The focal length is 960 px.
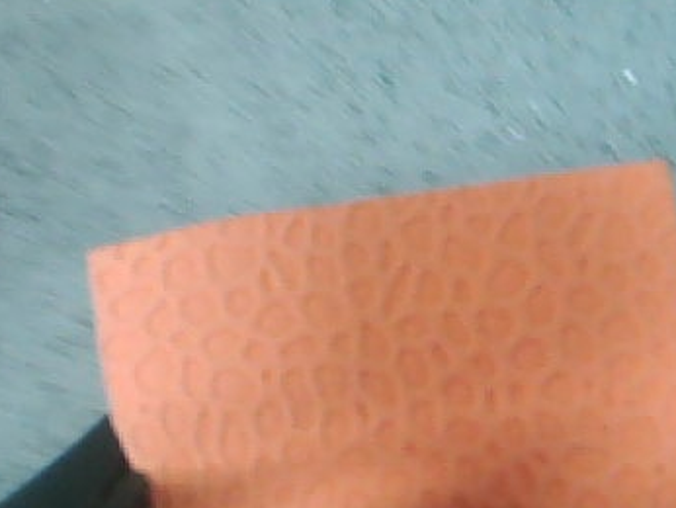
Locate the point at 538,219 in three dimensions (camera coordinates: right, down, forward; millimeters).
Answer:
(20, -3, 95)

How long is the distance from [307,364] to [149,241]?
0.066ft

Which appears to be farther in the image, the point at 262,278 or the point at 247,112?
the point at 247,112

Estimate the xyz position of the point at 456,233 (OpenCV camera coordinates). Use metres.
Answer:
(0.012, -0.002, 0.095)

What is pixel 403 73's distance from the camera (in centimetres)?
25.6

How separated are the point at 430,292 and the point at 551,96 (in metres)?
0.169

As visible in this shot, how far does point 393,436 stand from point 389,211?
0.022 m

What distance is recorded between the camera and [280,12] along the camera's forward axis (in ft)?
0.871

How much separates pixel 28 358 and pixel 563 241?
17.9 cm

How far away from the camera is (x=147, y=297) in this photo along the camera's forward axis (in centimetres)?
9.6

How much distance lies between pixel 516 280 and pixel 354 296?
0.053 feet

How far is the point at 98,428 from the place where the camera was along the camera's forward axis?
10.2 cm

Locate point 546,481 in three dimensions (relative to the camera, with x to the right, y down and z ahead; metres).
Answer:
(0.020, 0.022, 0.092)

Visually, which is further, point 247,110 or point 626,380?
point 247,110

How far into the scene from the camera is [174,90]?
261mm

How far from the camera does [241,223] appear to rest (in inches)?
3.80

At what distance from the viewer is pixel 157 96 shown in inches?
10.29

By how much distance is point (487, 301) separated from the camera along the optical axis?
0.094m

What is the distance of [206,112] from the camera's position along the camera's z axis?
0.258 metres

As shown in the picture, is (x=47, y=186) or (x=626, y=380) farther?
(x=47, y=186)

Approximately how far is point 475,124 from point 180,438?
17.1 centimetres
